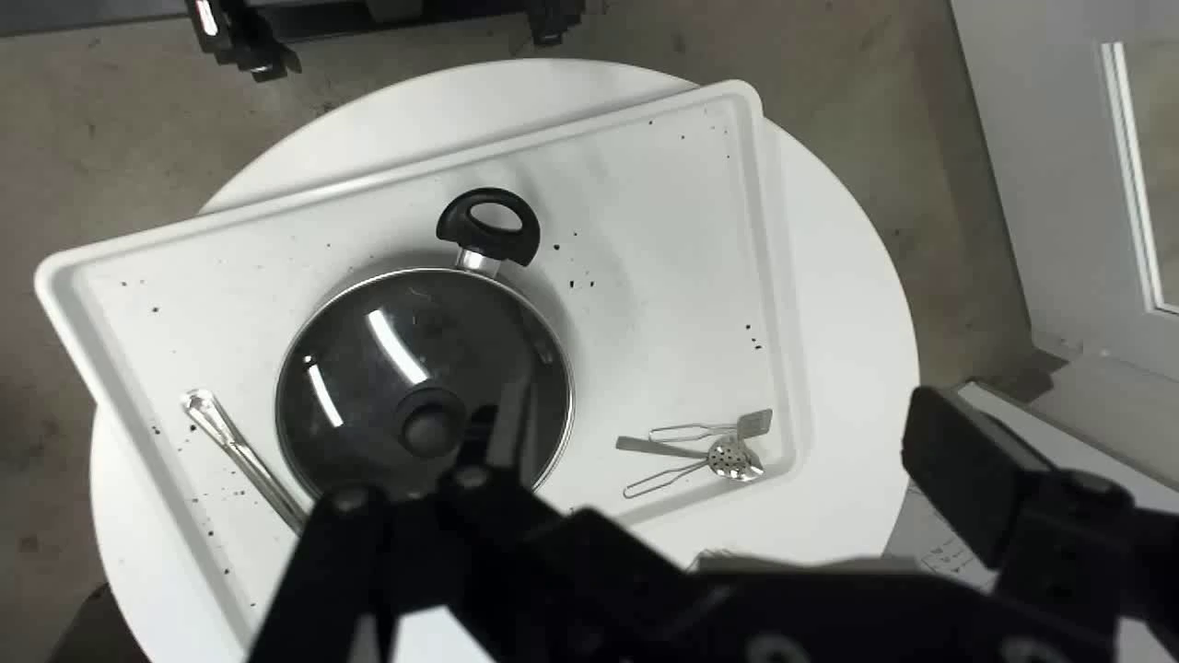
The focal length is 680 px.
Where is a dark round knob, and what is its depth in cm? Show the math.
Location: (431, 431)
Opposite edges: (431, 404), (431, 458)
Size in pixels = 458 - 404 = 54 px
Actual size ≈ 4.7 cm
Distance = focal length * actual size / size in pixels = 680 * 4.7 / 54 = 59.2 cm
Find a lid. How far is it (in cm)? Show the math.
Location: (431, 342)
Opposite edges: (286, 358), (551, 333)
Size in pixels = sqrt((551 - 286)^2 + (358 - 333)^2) = 266 px
Actual size ≈ 23.1 cm
Distance = focal length * actual size / size in pixels = 680 * 23.1 / 266 = 59.1 cm
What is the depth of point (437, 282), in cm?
60.7
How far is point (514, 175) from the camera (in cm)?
63.4
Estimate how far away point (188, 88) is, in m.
1.258
